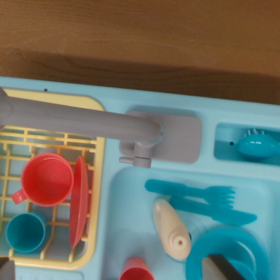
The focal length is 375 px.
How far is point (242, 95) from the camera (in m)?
0.51
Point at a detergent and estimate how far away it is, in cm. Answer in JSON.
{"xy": [172, 229], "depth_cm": 37.8}
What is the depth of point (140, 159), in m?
0.36
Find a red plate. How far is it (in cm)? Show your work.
Position in the image: (78, 200)
Edge pixels: (76, 245), (82, 157)
Span in the image = sqrt((82 - 76)**2 + (245 - 157)**2) = 88 px
Actual span ~ 9.0 cm
Depth = focal length * actual span / span in the image = 375 * 9.0 / 88 = 38.4 cm
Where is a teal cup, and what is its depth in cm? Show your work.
Position in the image: (26, 232)
Edge pixels: (12, 218), (39, 246)
Span in the image = sqrt((39 - 12)**2 + (246 - 218)**2) = 39 px
Actual span ~ 4.2 cm
Depth = focal length * actual span / span in the image = 375 * 4.2 / 39 = 40.4 cm
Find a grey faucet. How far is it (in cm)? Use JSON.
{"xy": [58, 117], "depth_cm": 22.8}
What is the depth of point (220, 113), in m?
0.41
